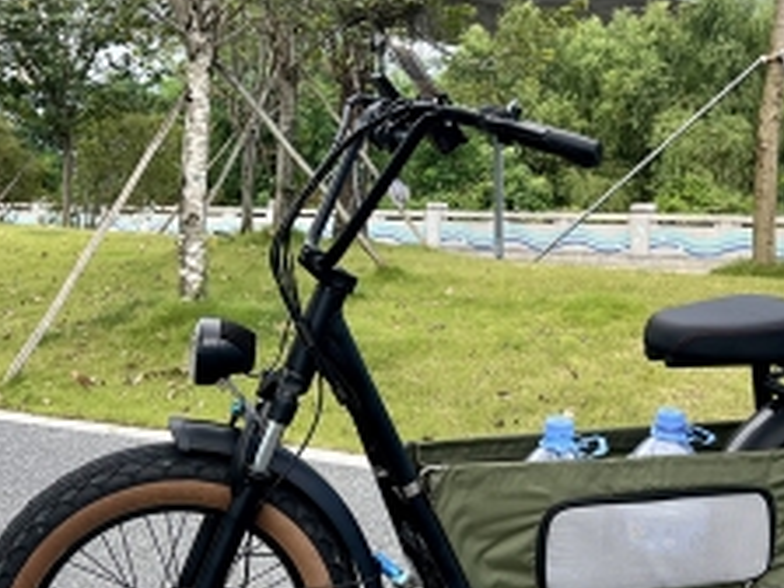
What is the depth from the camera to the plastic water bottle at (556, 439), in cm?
259.8
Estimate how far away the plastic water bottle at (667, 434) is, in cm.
269.9
